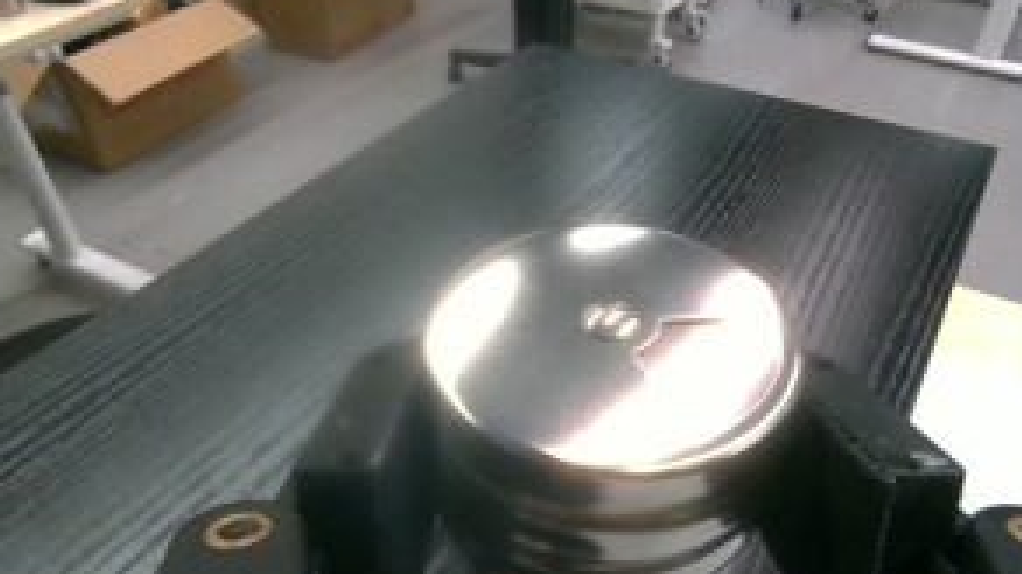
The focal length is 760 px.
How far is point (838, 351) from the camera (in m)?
0.20
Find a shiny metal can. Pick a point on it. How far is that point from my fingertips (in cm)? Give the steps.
Where the fingertips would meet: at (584, 426), depth ~ 11.4 cm
Shiny metal can: at (614, 358), depth ~ 8.0 cm
Forward = object depth - fingertip depth = 8.0 - 11.4 = -3.4 cm
Right of the fingertips ~ 0.0 cm
Down from the fingertips ~ -0.9 cm
Total distance = sqrt(forward**2 + right**2 + down**2) = sqrt((-3.4)**2 + 0.0**2 + (-0.9)**2) = 3.5 cm
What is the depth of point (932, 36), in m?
2.63
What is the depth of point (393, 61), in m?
2.50
